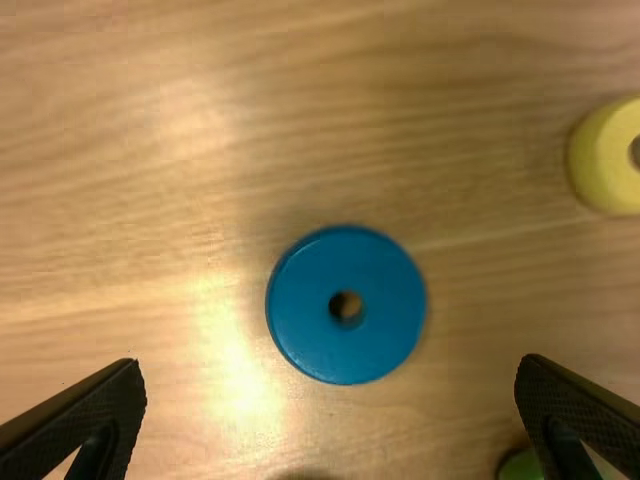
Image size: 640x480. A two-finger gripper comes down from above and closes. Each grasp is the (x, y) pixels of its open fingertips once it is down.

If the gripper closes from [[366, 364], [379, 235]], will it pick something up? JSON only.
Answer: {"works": false, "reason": "too_narrow"}

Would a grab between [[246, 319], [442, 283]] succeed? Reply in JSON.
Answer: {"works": true}

